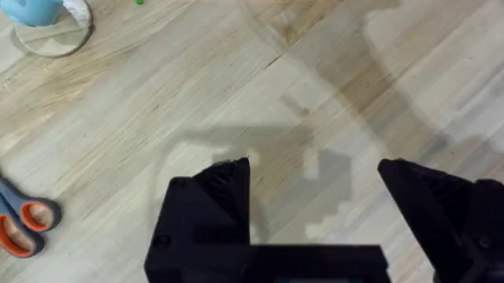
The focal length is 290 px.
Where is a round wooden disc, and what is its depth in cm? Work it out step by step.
Location: (55, 40)
Edges: (27, 48), (91, 14)
Span in the image = √((91 - 27)² + (48 - 14)²) = 72 px
Physical span ≈ 9.7 cm
Distance from the camera = focal length · physical span / span in the image = 290 · 9.7 / 72 = 39.1 cm
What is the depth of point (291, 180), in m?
0.394
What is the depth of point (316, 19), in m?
0.411
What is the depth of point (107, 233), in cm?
38.1
